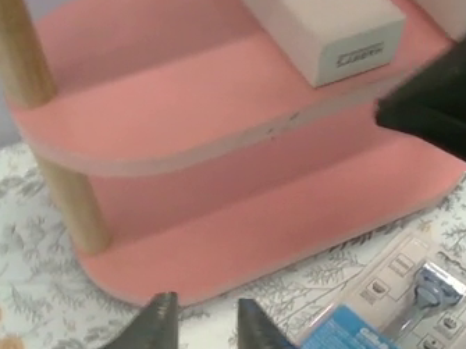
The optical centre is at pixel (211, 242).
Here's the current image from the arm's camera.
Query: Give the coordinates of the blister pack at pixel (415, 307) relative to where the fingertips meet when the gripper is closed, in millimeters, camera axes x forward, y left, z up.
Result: (300, -169, -36)
